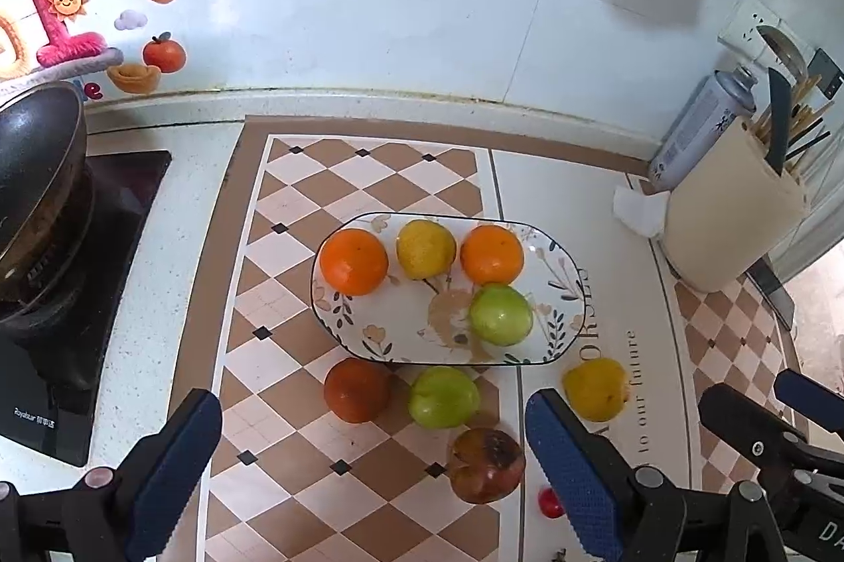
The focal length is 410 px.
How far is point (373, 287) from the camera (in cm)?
37.2
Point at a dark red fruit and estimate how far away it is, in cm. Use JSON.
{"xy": [357, 390], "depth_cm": 31.4}
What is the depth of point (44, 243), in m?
0.293
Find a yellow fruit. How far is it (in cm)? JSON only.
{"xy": [424, 247], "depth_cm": 36.7}
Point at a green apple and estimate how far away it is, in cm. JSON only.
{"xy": [501, 314], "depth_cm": 34.2}
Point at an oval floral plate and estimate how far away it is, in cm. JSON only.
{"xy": [557, 331], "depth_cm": 38.1}
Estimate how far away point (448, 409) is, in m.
0.313
